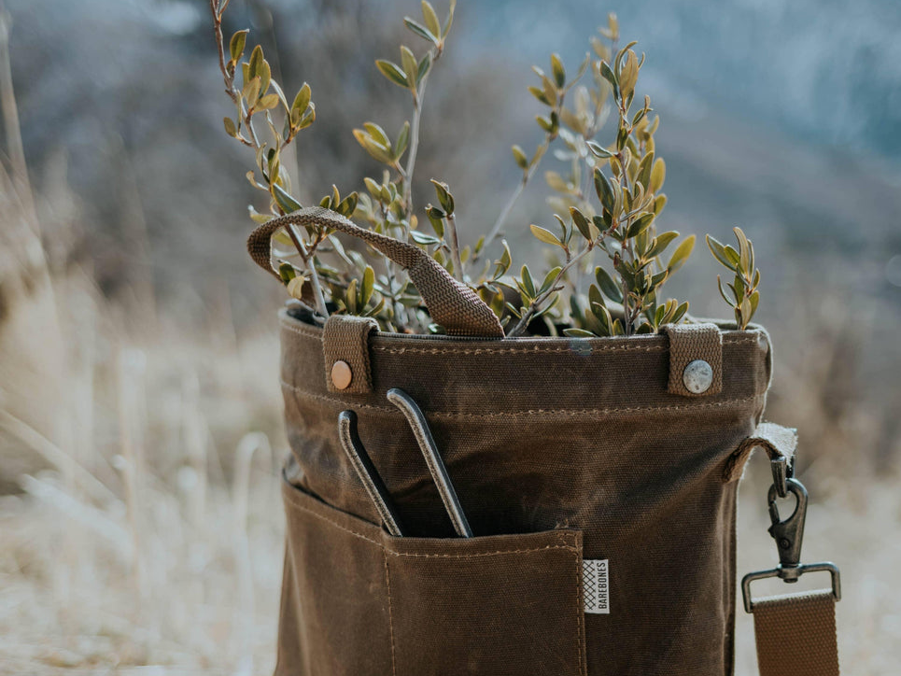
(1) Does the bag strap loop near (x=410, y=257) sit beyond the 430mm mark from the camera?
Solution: Yes.
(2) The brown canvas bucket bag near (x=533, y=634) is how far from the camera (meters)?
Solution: 0.701m.
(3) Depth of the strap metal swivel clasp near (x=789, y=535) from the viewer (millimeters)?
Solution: 735mm.
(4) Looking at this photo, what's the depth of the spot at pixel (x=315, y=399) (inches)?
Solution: 29.2in.
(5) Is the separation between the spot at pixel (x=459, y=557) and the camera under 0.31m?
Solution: No.
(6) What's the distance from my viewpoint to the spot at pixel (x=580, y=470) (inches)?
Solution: 27.2in.
